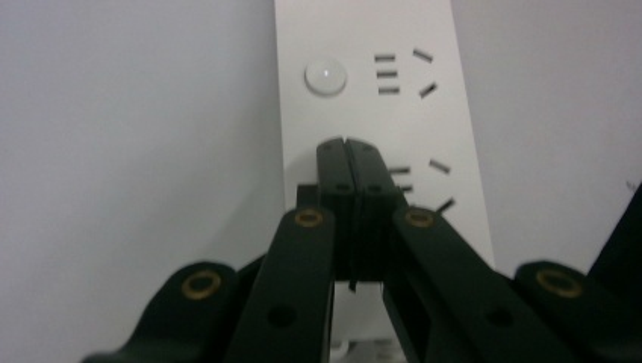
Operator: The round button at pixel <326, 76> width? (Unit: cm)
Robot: 1.4cm, roughly.
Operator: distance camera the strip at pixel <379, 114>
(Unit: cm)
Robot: The depth is 11.5cm.
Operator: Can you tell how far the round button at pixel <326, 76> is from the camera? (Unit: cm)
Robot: 11.6cm from the camera.
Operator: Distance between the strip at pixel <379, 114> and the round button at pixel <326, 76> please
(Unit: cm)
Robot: Roughly 2.3cm in a straight line.
